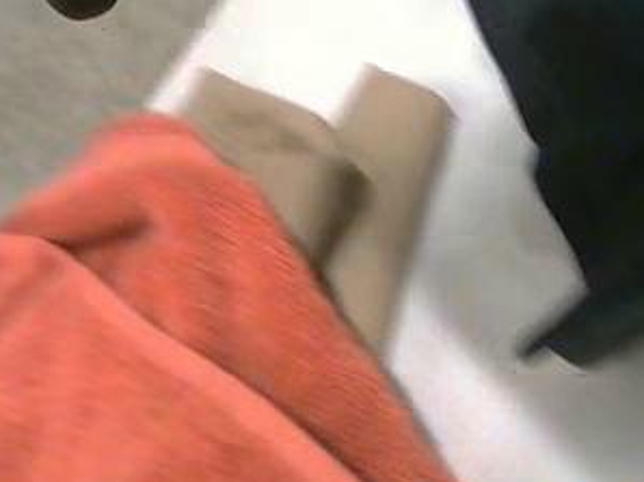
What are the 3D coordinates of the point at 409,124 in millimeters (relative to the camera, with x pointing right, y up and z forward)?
(29, 38, 275)

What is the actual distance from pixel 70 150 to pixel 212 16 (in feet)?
0.464

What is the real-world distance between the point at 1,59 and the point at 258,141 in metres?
0.345

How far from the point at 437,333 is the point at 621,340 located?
6.1 cm

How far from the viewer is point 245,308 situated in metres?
0.231

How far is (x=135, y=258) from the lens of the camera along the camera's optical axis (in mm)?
250

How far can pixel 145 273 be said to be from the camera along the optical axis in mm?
244

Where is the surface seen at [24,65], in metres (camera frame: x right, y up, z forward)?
(-0.205, 0.122, 0.590)

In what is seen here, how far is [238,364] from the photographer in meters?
0.224

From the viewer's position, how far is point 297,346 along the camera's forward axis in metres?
0.223

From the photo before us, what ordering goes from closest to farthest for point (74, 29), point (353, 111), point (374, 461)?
point (374, 461), point (353, 111), point (74, 29)

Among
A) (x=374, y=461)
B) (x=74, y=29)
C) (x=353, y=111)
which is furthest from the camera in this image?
(x=74, y=29)

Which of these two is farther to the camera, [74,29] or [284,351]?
[74,29]

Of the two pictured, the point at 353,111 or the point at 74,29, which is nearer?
the point at 353,111

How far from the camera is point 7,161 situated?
61.4cm

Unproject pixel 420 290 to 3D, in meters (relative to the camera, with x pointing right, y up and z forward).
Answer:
(0.029, -0.014, 0.253)

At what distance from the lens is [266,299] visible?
232 millimetres

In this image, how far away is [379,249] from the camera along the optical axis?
258mm

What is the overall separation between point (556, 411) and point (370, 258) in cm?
8.0

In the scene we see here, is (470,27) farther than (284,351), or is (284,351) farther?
(470,27)

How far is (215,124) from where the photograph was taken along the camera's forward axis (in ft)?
1.369
